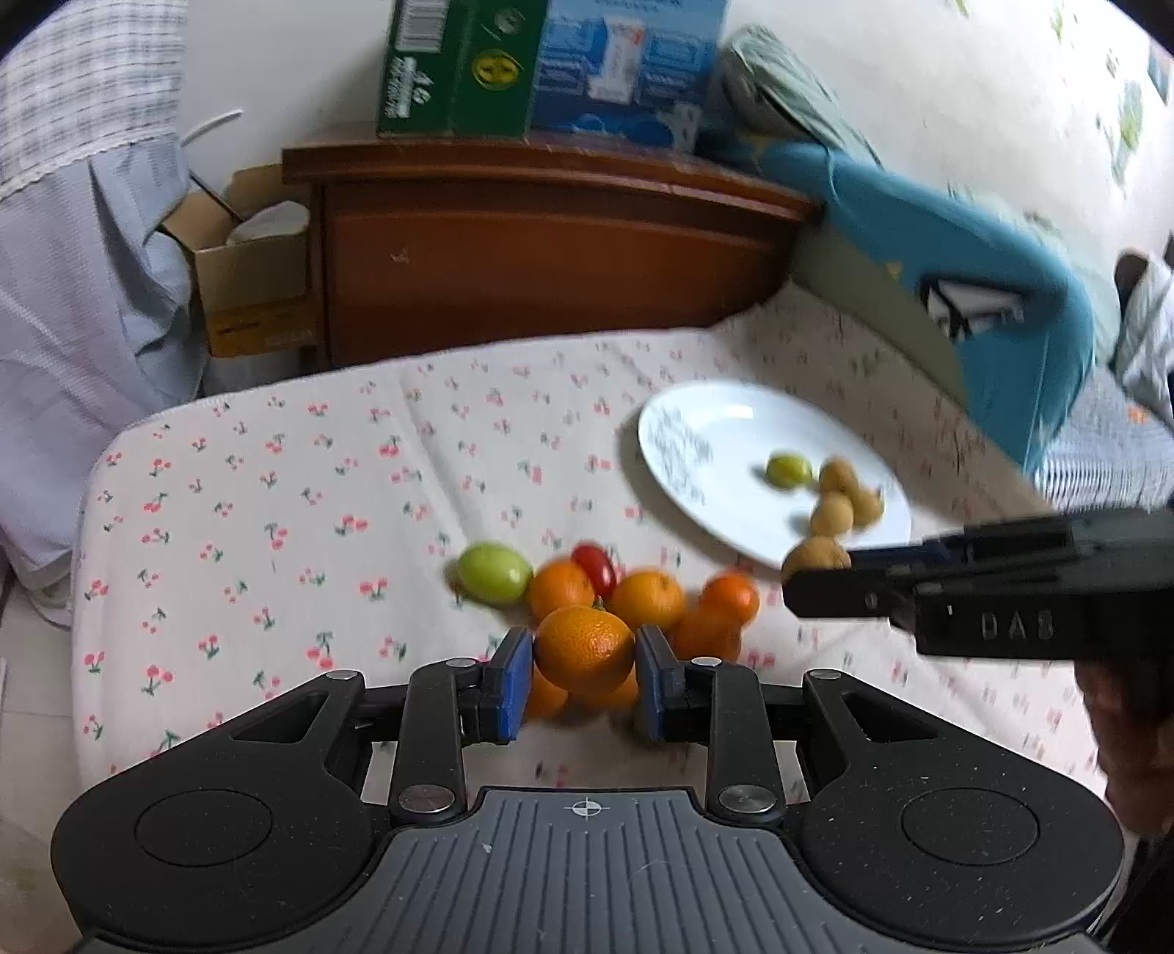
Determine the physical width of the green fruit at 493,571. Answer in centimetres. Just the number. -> 3.6
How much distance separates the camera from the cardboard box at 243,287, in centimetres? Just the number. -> 45.1
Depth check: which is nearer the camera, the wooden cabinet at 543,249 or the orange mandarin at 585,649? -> orange mandarin
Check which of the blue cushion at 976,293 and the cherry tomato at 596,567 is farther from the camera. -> blue cushion
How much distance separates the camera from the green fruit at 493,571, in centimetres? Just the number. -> 24.3
